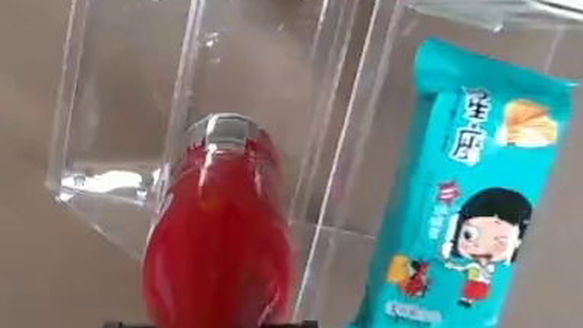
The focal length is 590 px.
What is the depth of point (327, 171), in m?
0.393
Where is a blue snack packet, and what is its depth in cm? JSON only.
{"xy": [490, 119], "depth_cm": 19.8}
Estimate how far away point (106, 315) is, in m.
0.416
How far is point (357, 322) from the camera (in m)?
0.226
